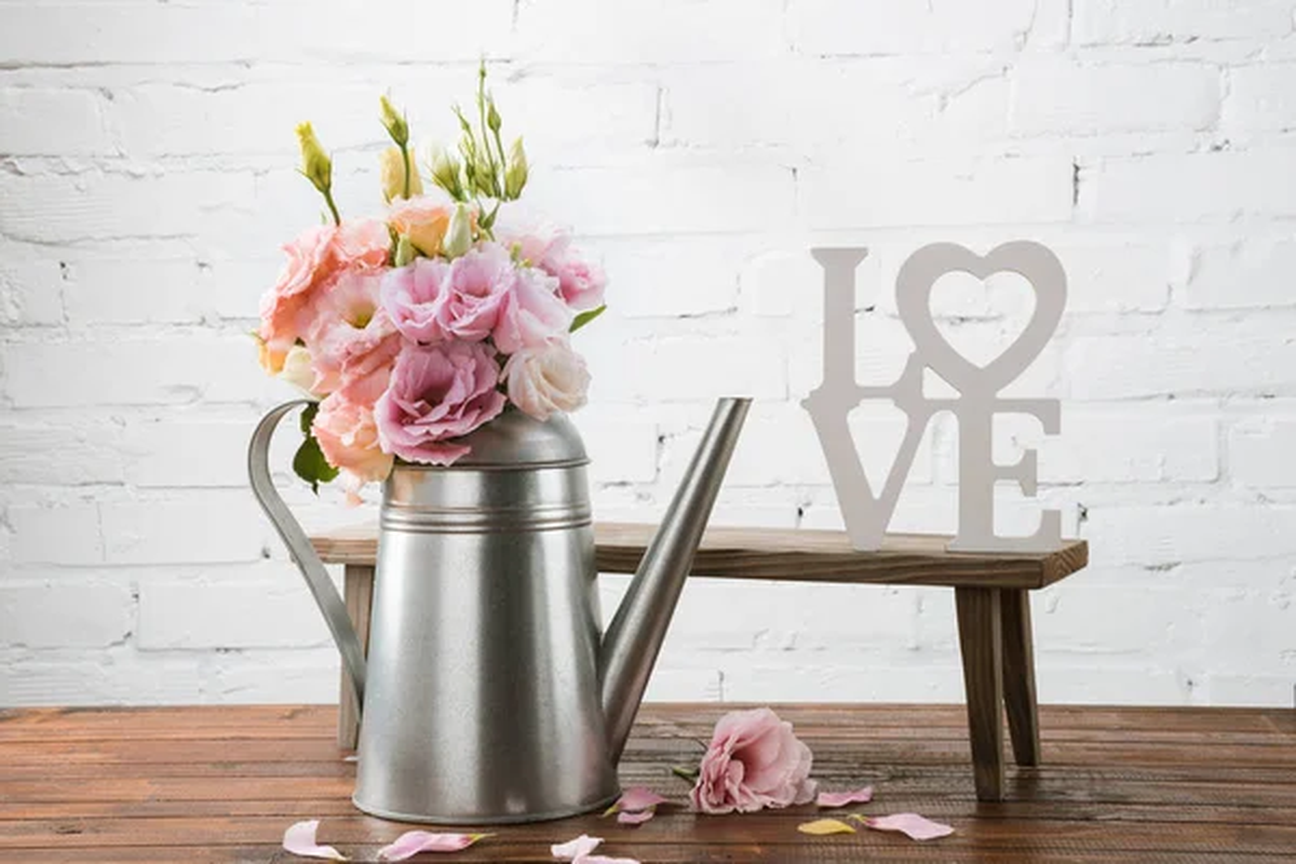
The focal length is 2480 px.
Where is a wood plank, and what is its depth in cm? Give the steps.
Location: (791, 556)
Opposite edges: (318, 543), (1083, 562)
Size in pixels = √((1083 − 318)² + (562 − 543)²) = 765 px
Real size ≈ 42.8 cm
Depth = focal length × real size ÷ size in pixels = 2480 × 42.8 ÷ 765 = 138.8 cm
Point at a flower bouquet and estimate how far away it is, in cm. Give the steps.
Location: (426, 305)
Opposite edges: (314, 487), (521, 141)
Size in pixels = √((521 − 314)² + (487 − 141)²) = 403 px
Real size ≈ 20.9 cm
Depth = focal length × real size ÷ size in pixels = 2480 × 20.9 ÷ 403 = 128.6 cm
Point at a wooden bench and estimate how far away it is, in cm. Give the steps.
Location: (837, 562)
Opposite edges: (318, 543), (1024, 627)
Size in pixels = √((1024 − 318)² + (627 − 543)²) = 711 px
Real size ≈ 39.6 cm
Depth = focal length × real size ÷ size in pixels = 2480 × 39.6 ÷ 711 = 138.1 cm
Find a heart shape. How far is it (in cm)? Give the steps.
Location: (981, 268)
Opposite edges: (906, 327), (1065, 290)
Size in pixels = √((1065 − 906)² + (327 − 290)²) = 163 px
Real size ≈ 9.3 cm
Depth = focal length × real size ÷ size in pixels = 2480 × 9.3 ÷ 163 = 141.5 cm
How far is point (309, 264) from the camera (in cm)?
128.9
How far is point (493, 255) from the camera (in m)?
1.284
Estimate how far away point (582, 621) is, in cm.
132.2
